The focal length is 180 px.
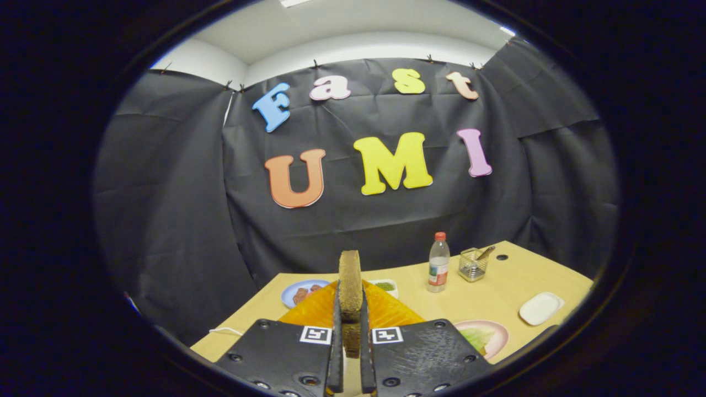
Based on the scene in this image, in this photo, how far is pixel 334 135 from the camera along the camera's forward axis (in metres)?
0.823

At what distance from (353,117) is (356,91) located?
7.96 inches

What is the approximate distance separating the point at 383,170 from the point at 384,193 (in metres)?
0.127

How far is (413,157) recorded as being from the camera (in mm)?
821

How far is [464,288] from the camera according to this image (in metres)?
0.433

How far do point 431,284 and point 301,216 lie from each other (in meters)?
0.652

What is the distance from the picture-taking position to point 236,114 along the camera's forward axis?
0.749 metres

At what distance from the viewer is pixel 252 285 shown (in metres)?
0.733

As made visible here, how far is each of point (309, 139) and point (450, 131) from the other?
75.3 cm

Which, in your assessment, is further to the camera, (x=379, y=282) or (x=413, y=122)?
(x=413, y=122)

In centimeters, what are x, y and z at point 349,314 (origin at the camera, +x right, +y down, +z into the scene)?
(-0.5, 7.8, 8.6)

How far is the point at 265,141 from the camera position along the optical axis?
0.823 m

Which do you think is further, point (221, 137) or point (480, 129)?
point (480, 129)

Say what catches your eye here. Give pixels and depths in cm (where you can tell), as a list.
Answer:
- empty white tray (541, 307)
- yellow table (469, 300): 36.2 cm
- pink plate (499, 333)
- small wire basket (474, 264)
- red cap (440, 237): 45.6 cm

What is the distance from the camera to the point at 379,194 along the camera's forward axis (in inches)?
32.79

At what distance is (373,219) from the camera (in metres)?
0.826

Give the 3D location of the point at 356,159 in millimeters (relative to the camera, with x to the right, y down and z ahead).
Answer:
(-11, -231, 828)
